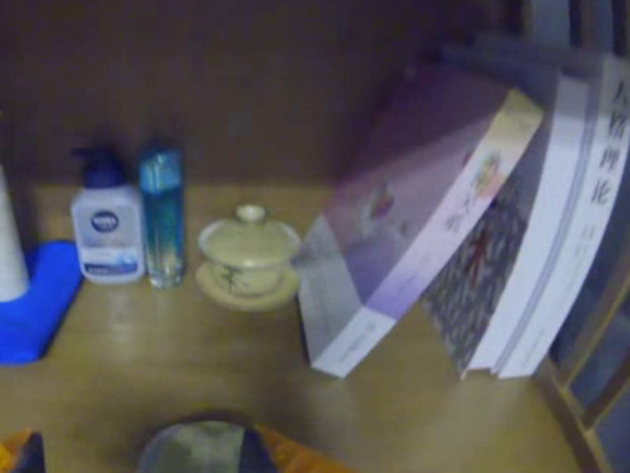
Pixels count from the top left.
ok so the spot at pixel <68, 362> and the spot at pixel <211, 153>, which one is further away from the camera in this shot
The spot at pixel <211, 153>.
ok so the spot at pixel <291, 126> and the spot at pixel <14, 344>, which one is further away from the camera in this shot
The spot at pixel <291, 126>.
ok so the spot at pixel <258, 95> and the spot at pixel <439, 119>, which one is further away from the camera in this shot
The spot at pixel <258, 95>.
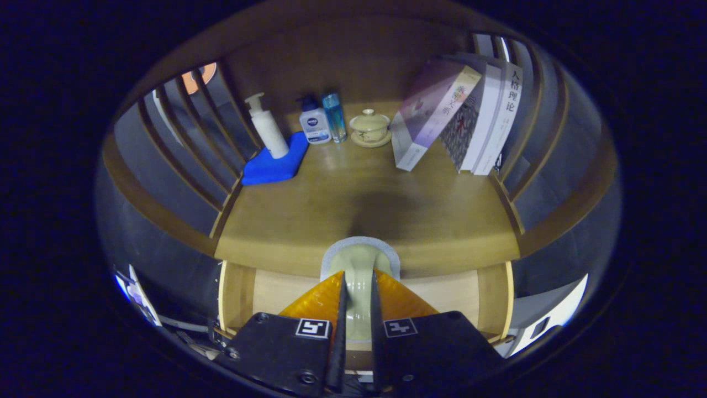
ok so the spot at pixel <468, 198> and the spot at pixel <284, 101>, which one is further away from the camera in this shot
The spot at pixel <284, 101>.
ok so the spot at pixel <308, 148> and the spot at pixel <488, 280>, which one is further away from the camera in this shot
The spot at pixel <308, 148>.
ok so the spot at pixel <341, 196> and the spot at pixel <429, 219>, which one is further away from the camera in this shot
The spot at pixel <341, 196>.
